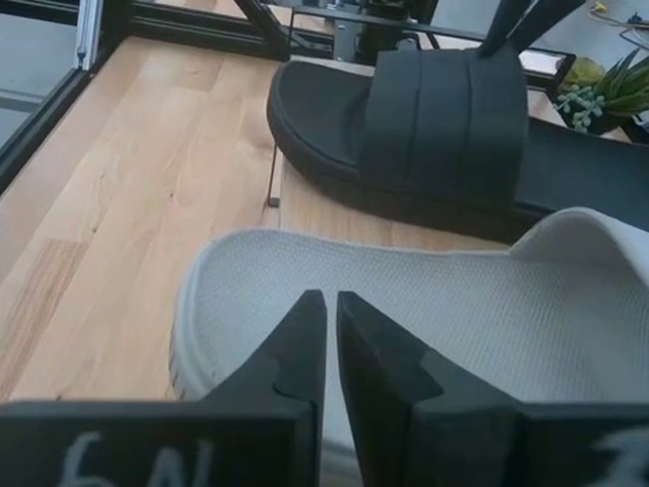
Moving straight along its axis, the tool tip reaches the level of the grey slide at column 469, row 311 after 4 centimeters.
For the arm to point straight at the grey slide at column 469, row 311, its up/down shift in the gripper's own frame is 2 centimeters down.
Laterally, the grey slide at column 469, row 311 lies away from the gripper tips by 5 centimeters to the right.
